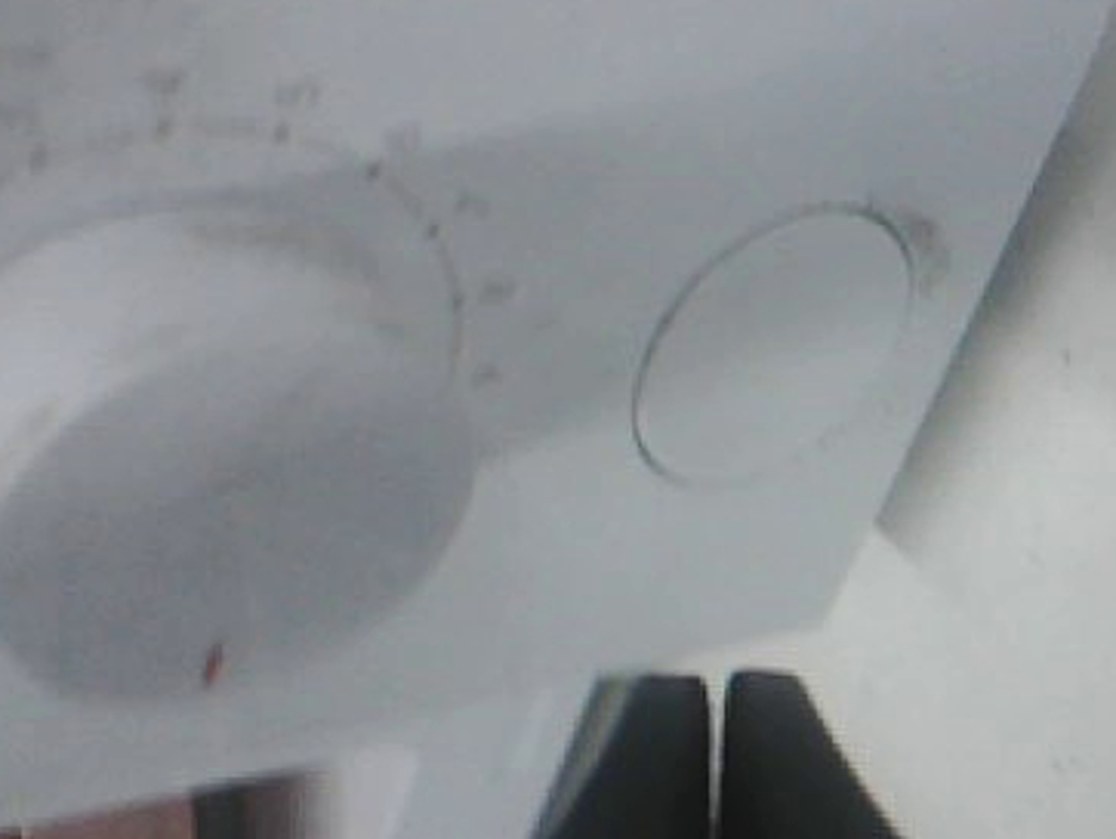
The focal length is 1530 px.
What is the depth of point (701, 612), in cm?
17.9
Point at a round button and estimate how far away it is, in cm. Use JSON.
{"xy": [772, 353], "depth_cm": 15.7}
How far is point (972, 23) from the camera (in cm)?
14.7
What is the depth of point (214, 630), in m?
0.113
